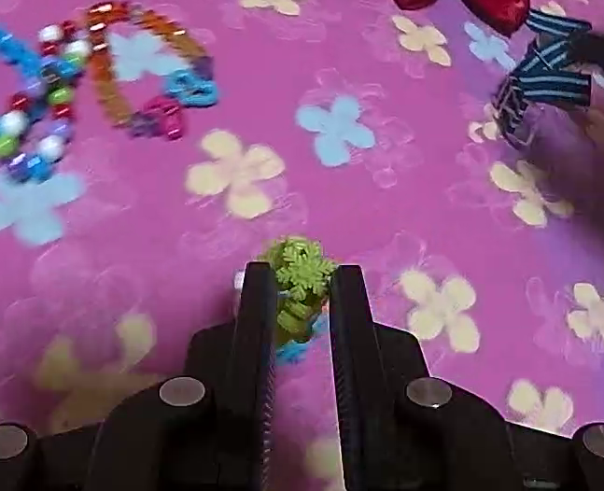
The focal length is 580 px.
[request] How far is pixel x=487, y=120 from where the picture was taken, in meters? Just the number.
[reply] 0.296
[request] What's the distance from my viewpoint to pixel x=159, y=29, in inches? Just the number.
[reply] 9.8
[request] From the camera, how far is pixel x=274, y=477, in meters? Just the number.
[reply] 0.177
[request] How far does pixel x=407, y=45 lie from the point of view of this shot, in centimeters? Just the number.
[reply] 30.6
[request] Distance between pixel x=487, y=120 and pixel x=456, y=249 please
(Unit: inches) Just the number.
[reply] 3.6
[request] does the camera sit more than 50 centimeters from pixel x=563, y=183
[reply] No
